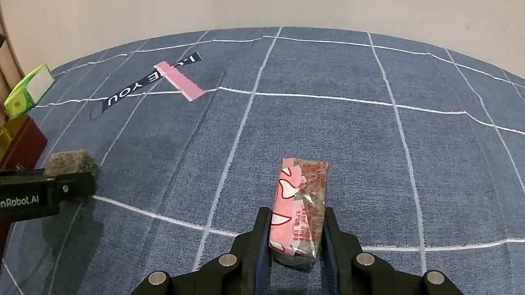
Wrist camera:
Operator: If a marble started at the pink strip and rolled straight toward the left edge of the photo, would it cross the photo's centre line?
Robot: no
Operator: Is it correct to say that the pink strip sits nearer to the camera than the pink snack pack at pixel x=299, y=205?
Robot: no
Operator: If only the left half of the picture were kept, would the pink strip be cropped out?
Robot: no
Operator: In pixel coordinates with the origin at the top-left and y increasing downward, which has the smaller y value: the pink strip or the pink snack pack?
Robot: the pink strip
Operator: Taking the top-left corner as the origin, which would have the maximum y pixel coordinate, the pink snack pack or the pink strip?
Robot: the pink snack pack
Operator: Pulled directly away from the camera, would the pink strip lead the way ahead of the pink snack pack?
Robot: yes
